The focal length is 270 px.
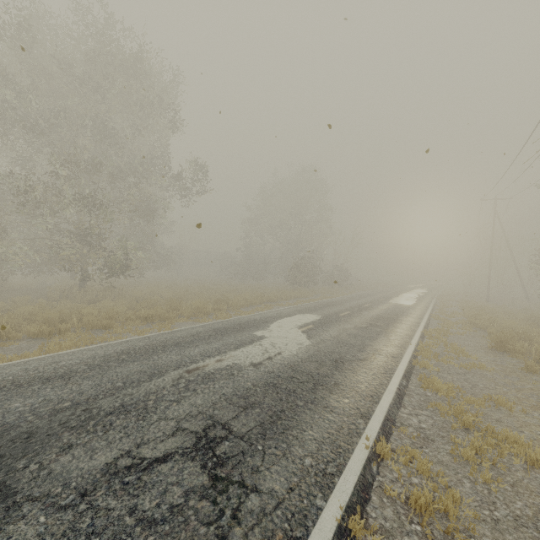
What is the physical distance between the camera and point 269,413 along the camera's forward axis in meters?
4.42

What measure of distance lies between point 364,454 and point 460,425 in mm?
2267

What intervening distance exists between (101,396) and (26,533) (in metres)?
2.42

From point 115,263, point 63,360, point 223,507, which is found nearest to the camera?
point 223,507

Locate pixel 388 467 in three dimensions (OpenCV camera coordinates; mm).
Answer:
(1579, 2635, 3596)

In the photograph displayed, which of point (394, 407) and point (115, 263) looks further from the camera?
point (115, 263)

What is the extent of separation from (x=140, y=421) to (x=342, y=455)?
9.46ft

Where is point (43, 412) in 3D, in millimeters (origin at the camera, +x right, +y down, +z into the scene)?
(-3376, 2119, 4023)

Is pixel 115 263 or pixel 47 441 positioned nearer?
pixel 47 441

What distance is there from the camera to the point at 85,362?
20.1 feet

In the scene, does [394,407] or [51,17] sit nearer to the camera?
[394,407]

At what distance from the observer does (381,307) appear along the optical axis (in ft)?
59.2

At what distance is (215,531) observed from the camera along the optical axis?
2447 mm

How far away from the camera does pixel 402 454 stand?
151 inches

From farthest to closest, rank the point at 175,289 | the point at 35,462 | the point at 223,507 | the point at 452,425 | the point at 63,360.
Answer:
the point at 175,289 > the point at 63,360 > the point at 452,425 > the point at 35,462 > the point at 223,507

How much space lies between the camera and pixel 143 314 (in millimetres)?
11336

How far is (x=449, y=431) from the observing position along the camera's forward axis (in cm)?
459

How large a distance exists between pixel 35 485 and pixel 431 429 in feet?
18.1

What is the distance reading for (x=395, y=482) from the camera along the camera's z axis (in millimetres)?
3367

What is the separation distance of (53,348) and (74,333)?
1.87m

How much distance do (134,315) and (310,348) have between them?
7760 mm
